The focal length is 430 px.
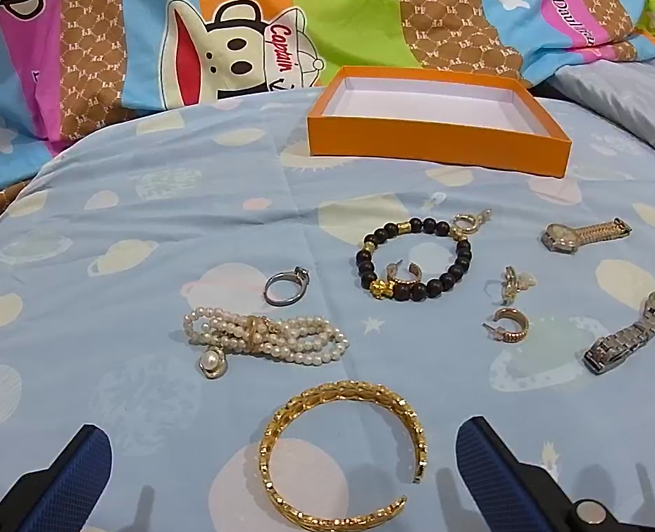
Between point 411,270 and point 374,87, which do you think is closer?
point 411,270

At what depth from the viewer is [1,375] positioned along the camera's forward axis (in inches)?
6.68

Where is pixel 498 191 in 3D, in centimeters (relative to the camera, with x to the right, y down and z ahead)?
(11.7, -5.2, 27.7)

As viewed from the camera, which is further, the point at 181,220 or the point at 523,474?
the point at 181,220

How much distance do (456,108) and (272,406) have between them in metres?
0.39

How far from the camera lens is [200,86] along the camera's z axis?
0.52m

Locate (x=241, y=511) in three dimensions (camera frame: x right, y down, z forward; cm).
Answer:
(-2.7, 8.2, 12.6)

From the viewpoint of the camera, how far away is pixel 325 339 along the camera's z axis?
0.18m

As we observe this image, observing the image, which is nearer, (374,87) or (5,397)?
(5,397)

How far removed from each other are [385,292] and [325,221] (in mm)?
71

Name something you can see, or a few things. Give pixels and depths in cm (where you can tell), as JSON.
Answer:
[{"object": "empty orange box", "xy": [439, 137], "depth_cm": 30.9}, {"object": "light blue bedspread", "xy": [154, 194], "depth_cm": 30.2}, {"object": "pearl bracelet", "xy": [263, 339]}, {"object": "black bead bracelet", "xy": [411, 268]}, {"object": "silver ring", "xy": [286, 287]}, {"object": "gold watch", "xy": [585, 232], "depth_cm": 24.2}]

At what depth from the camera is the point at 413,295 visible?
203mm

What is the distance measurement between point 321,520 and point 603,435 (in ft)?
0.38

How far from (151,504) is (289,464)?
0.170ft

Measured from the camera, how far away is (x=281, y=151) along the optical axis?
0.34 meters

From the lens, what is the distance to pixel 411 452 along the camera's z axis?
14.2cm

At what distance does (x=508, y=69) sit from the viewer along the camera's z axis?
0.51 m

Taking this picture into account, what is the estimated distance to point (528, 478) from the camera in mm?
80
